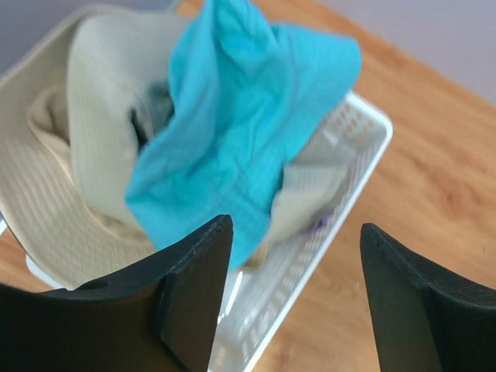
Prompt: If the goal is alignment with the white lattice basket at column 262, row 292, is the correct sideways move for the gripper right or left?
Response: left

Prompt: The beige hat at column 76, row 106 stays where it is. Does the white lattice basket at column 262, row 292 need to move up or down in the image to get there?
Response: up

Prompt: To get to the white lattice basket at column 262, row 292, must the beige hat at column 76, row 106 move right or left in the picture?
Response: right

Prompt: From where the camera sits, is the beige hat at column 76, row 106 closer or farther than the white lattice basket at column 262, row 292?
Response: closer

